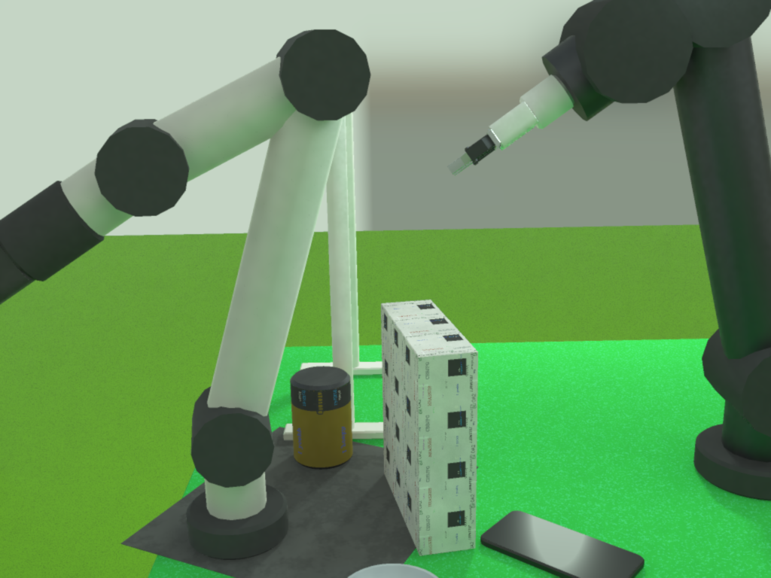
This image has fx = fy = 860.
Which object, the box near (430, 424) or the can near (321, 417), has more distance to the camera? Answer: The can
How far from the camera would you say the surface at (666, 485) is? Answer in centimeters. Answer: 100.3 centimetres
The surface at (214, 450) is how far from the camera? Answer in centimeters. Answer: 84.0 centimetres
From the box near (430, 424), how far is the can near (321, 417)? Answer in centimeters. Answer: 23.0 centimetres
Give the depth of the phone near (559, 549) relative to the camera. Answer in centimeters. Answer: 86.7 centimetres
